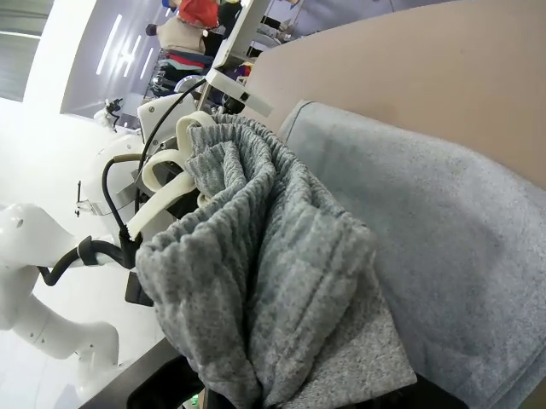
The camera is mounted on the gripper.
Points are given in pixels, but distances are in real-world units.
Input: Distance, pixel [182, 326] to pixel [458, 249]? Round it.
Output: About 5 in apart.
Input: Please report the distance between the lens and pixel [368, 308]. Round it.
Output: Approximately 3 in.
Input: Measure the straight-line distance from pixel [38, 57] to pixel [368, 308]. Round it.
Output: Estimated: 177 in.
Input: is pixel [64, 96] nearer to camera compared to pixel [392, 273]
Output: No
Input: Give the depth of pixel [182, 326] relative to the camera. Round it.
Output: It's about 3 in away.
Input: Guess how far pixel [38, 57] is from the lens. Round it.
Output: About 108 in.
